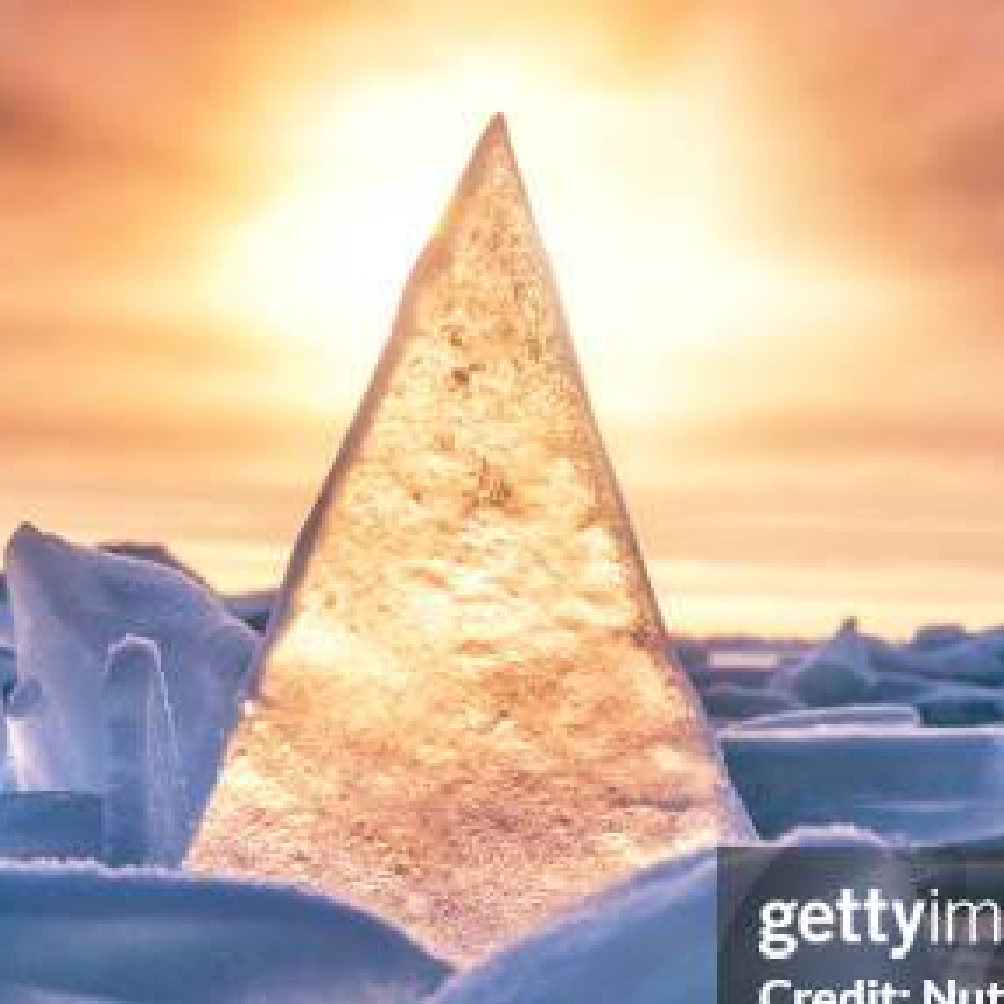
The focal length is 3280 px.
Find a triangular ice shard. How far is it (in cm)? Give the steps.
Pixel: (470, 631)
Endpoints: (456, 960), (498, 120)
Size in pixels = √((498 − 456)² + (960 − 120)²) = 841 px
True size ≈ 65.0 cm
Depth = focal length × true size ÷ size in pixels = 3280 × 65.0 ÷ 841 = 253.5 cm
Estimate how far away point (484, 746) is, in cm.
251.2
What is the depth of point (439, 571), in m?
2.536
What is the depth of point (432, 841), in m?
2.507
